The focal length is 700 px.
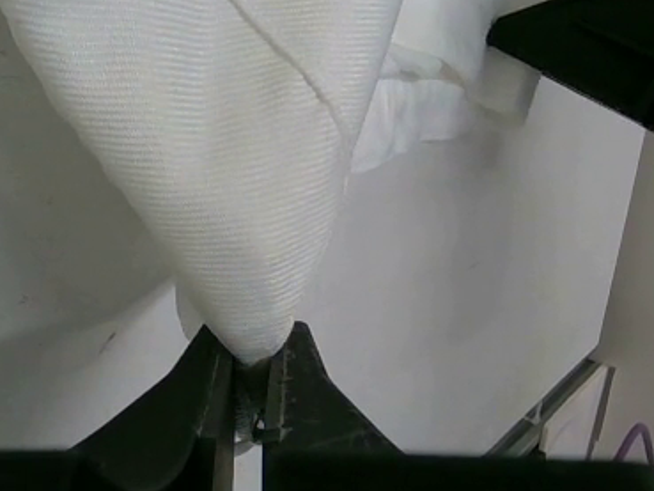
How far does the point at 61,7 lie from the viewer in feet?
0.38

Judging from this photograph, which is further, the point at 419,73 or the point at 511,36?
the point at 511,36

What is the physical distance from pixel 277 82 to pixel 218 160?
27 millimetres

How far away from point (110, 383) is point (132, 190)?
0.269 ft

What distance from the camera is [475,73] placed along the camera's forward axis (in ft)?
1.04

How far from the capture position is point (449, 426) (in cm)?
41.1

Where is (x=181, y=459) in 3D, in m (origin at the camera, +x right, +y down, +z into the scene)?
(-0.016, 0.023, 0.073)

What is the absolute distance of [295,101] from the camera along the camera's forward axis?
0.15 meters

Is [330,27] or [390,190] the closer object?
[330,27]

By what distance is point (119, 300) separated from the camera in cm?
17.7

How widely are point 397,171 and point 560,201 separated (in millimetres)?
241

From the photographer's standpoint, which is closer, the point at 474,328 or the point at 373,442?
the point at 373,442

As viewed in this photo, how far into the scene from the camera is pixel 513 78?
0.34 m

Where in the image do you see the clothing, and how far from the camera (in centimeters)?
[247, 57], 14.3 centimeters

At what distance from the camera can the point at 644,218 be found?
2.325ft

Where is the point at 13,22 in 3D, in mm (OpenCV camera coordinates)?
(-53, -37, 113)

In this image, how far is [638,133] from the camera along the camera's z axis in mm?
636

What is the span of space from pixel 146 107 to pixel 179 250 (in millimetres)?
27
